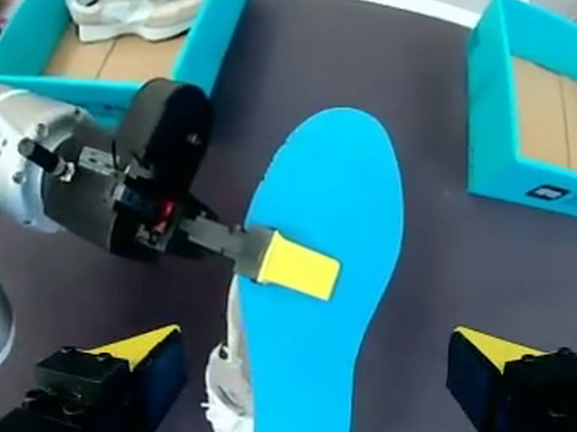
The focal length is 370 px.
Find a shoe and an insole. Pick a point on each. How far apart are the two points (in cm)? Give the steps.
Shoe: at (226, 390), depth ≈ 30.7 cm
Insole: at (311, 374), depth ≈ 18.9 cm
Difference in the image plane ≈ 11.5 cm
Depth difference = 30.7 - 18.9 = 11.8 cm
Straight-line distance = sqrt(difference in the image plane^2 + depth difference^2) = sqrt(11.5^2 + 11.8^2) = 16.5 cm
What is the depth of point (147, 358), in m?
0.08
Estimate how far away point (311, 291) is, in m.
0.18
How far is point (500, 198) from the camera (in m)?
0.52
